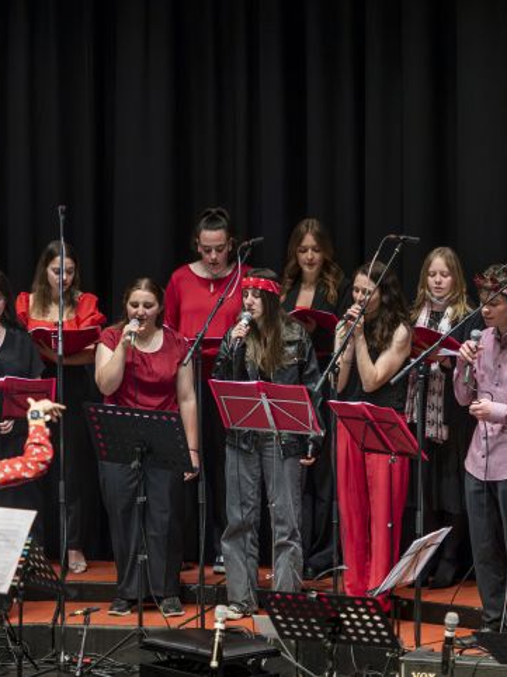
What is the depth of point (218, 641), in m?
11.10
